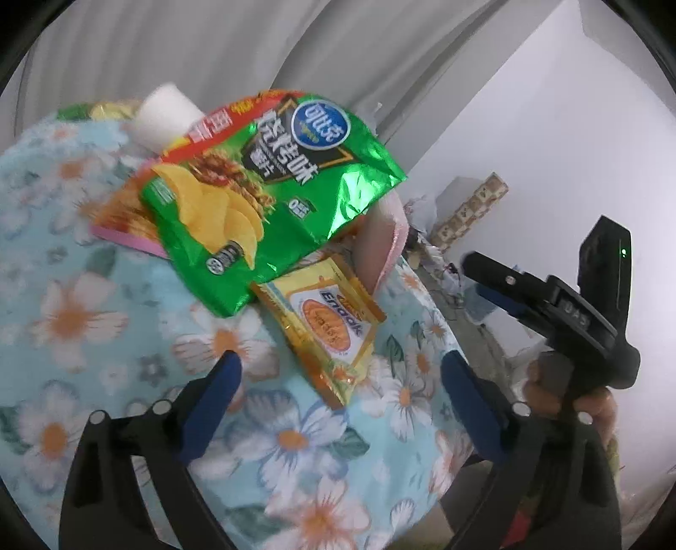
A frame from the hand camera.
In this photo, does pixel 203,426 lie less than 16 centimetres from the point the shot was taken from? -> yes
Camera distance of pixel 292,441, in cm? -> about 13.4 centimetres
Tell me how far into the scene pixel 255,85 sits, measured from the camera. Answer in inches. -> about 33.0 inches
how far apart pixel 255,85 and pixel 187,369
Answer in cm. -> about 117.1 centimetres
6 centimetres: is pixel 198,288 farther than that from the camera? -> yes
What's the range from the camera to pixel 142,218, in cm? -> about 15.7 centimetres
